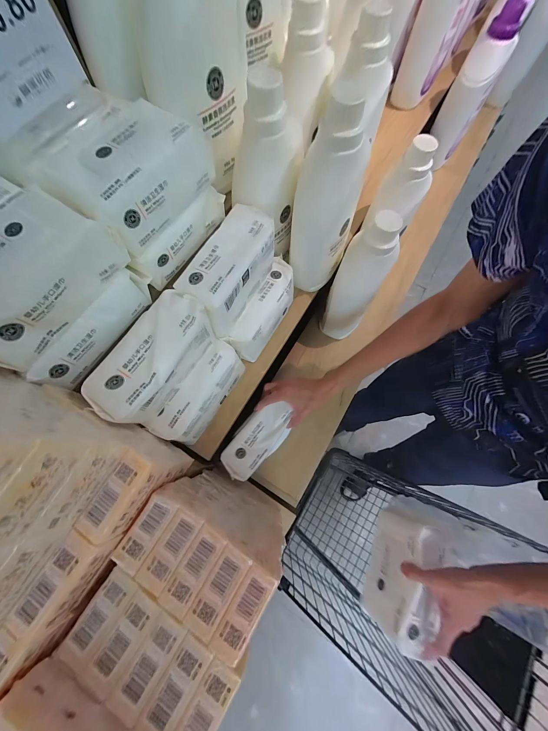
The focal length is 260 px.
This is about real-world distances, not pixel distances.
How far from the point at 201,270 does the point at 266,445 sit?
341 millimetres

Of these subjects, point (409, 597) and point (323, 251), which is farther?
point (323, 251)

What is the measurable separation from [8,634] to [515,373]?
1.904 ft

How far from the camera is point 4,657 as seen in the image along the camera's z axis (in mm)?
224

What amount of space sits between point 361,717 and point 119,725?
1324 millimetres

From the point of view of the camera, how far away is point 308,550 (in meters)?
0.792

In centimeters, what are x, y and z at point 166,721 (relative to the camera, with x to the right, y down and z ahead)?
(-10.1, 33.6, 24.1)

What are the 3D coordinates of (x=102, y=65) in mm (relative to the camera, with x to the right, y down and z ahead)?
(-256, -447, 381)

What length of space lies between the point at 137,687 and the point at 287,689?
1.262 metres

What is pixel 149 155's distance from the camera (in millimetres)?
307

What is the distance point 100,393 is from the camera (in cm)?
31.5

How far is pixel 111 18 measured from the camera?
1.140ft

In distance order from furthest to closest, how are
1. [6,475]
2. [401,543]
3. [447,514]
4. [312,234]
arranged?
[447,514]
[312,234]
[401,543]
[6,475]

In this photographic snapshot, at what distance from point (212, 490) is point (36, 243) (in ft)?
1.256

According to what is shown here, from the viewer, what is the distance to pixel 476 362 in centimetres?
41.3

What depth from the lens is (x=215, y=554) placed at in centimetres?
28.3

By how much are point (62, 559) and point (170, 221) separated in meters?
0.416

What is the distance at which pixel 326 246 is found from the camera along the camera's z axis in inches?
25.19

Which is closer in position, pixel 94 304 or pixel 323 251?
pixel 94 304

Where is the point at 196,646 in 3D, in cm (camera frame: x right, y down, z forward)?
(-7.8, 28.2, 25.6)

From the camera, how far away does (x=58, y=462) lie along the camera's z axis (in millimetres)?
201

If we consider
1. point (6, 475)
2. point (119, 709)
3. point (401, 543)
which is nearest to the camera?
point (6, 475)

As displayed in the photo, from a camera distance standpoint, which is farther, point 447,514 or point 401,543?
point 447,514
